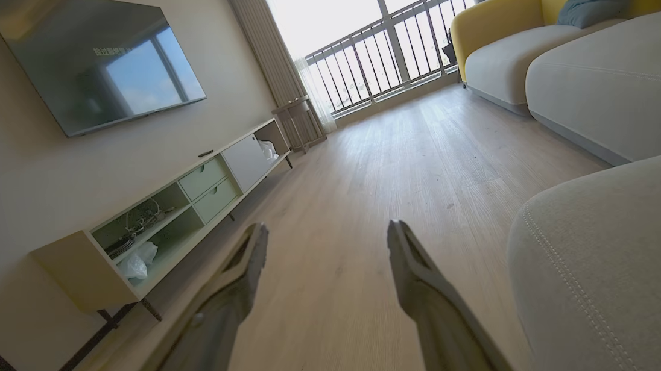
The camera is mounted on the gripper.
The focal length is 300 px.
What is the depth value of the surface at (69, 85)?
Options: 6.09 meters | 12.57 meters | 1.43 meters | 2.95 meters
1.43 meters
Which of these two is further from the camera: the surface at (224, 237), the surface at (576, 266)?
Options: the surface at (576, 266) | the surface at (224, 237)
the surface at (224, 237)
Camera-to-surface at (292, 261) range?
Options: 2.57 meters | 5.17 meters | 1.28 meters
1.28 meters
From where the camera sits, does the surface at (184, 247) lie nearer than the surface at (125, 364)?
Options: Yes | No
No
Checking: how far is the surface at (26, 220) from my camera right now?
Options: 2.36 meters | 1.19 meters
1.19 meters
